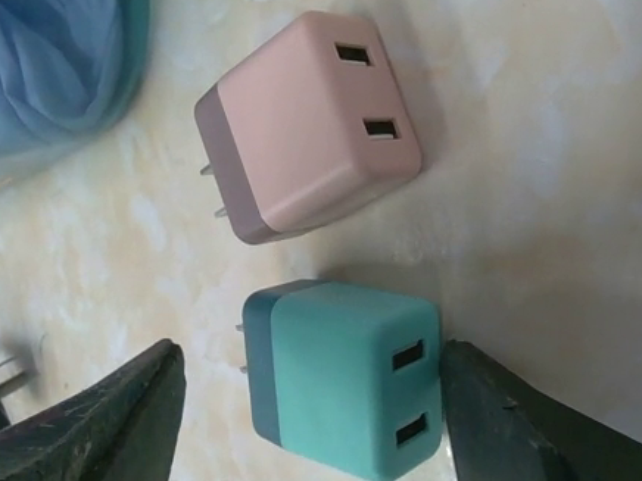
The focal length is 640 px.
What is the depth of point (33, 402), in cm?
34.5
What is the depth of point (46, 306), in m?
0.31
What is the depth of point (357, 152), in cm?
13.4
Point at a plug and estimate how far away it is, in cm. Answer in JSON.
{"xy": [301, 116], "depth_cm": 13.8}
